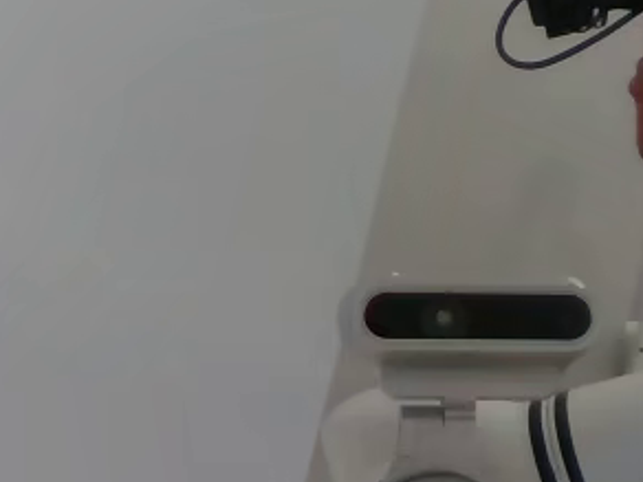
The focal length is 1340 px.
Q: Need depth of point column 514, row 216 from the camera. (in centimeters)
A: About 207.6 centimeters.
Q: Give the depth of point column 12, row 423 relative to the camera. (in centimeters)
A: Estimated at 91.5 centimeters.
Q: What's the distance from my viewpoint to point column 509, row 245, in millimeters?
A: Point column 509, row 245 sits about 2070 millimeters away.
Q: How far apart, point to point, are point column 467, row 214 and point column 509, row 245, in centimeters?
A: Around 8.0 centimeters.
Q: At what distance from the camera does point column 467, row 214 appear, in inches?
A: It's roughly 81.9 inches from the lens.
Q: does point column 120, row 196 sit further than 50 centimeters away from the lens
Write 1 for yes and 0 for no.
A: 1
